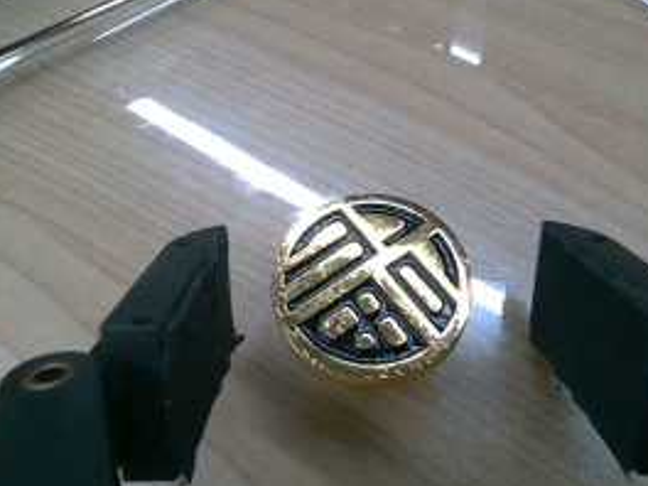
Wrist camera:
1. Which is closer to the camera if you compare the gold knob seen at 376,290 and the point at 104,266? Reply in plain English.
That's the gold knob seen at 376,290.
2. Guess how far the point at 89,435 is from the lens. Reply in plain English.
About 55mm.
3. What distance is the point at 45,290 from the camera at? Reply in plain English.
Looks like 126mm.
4. Of the point at 23,335 and the point at 366,325, which one is farther from the camera? Reply in plain English.
I think the point at 23,335.
5. checking depth order, the point at 605,411 or the point at 558,430 nearer the camera? Reply in plain English.
The point at 605,411 is nearer the lens.
